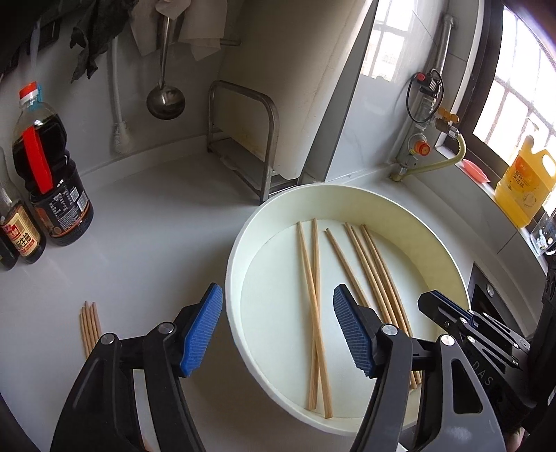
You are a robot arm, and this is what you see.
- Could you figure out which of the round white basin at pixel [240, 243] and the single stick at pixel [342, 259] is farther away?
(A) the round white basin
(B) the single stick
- B
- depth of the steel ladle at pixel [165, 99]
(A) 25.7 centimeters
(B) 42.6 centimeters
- A
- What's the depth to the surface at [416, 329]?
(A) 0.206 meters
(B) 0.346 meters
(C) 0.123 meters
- A
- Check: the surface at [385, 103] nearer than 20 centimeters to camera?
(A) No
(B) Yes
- A
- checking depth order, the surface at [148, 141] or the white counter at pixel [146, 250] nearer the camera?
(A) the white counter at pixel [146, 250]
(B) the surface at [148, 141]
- A
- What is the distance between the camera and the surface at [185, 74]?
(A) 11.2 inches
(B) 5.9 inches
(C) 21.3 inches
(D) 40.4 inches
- A
